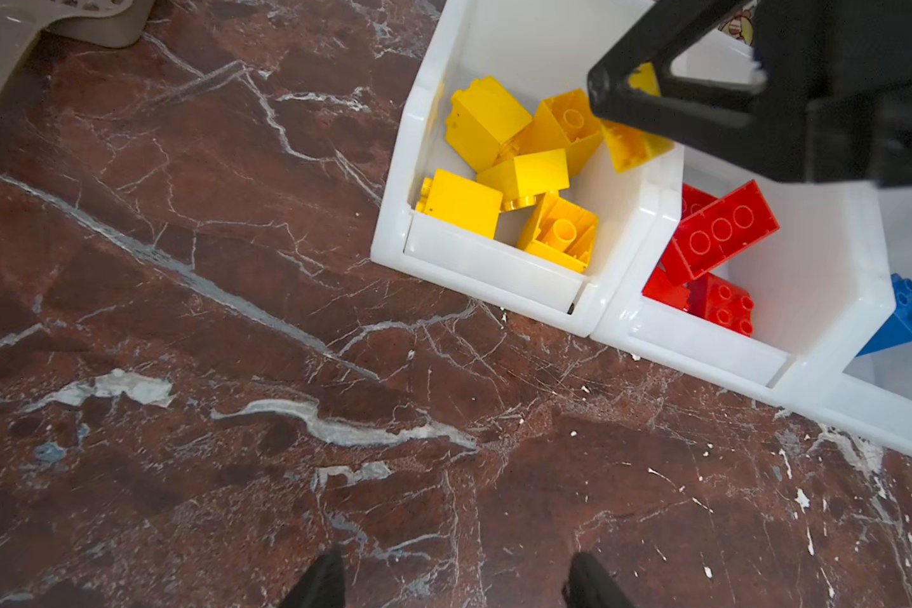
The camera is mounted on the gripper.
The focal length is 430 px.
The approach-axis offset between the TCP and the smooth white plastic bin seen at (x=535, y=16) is 10 in.
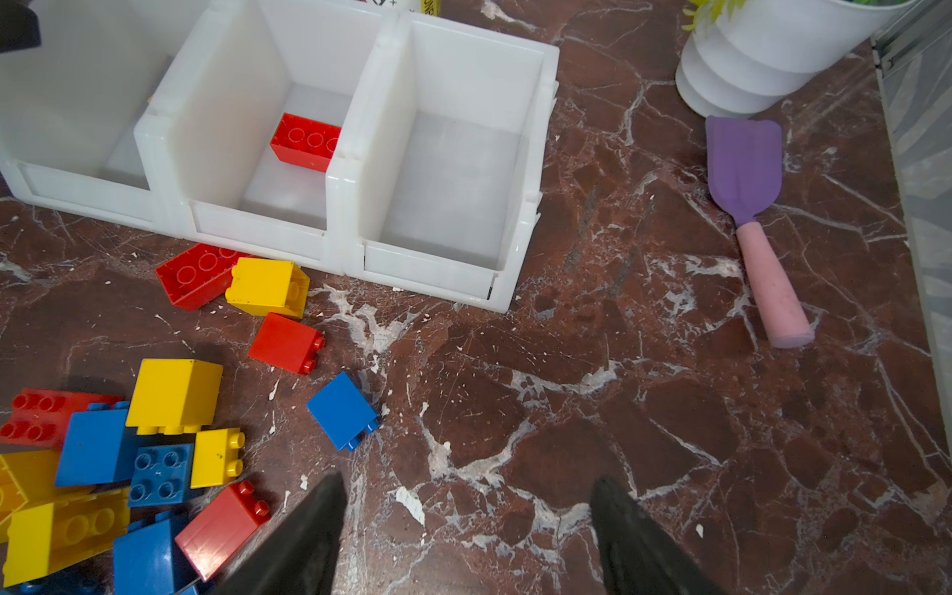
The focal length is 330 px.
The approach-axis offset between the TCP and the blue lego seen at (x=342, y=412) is 4 in.
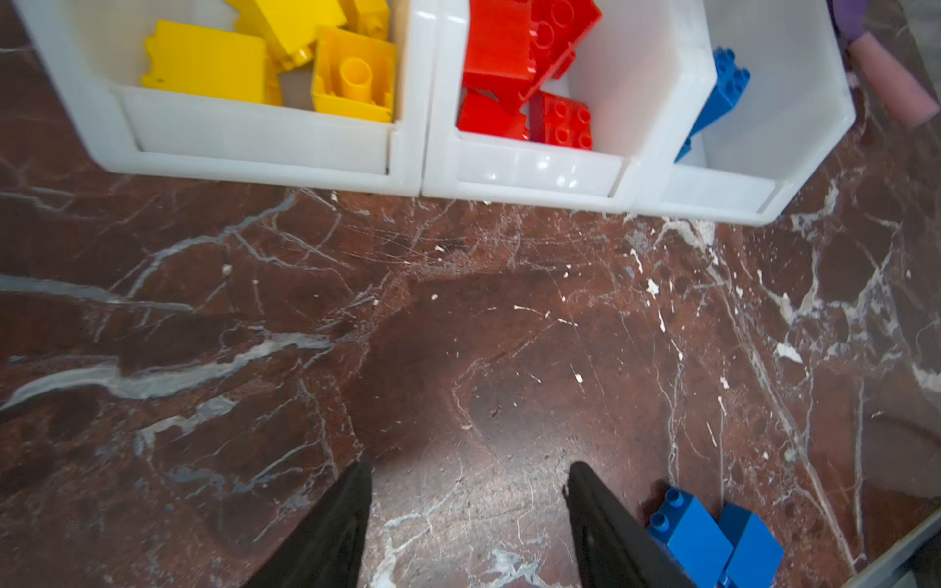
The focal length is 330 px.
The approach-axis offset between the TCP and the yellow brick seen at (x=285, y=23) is 4 in.
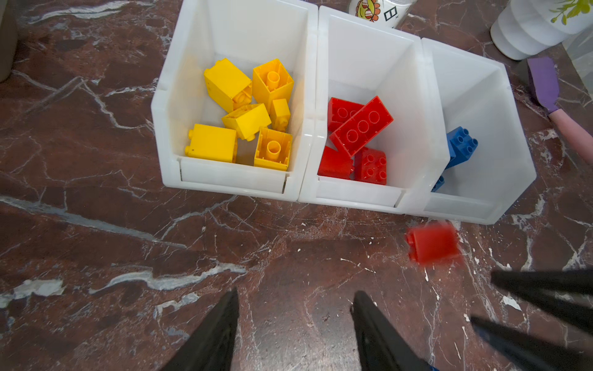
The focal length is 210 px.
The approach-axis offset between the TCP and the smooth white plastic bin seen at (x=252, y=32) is 8 in.
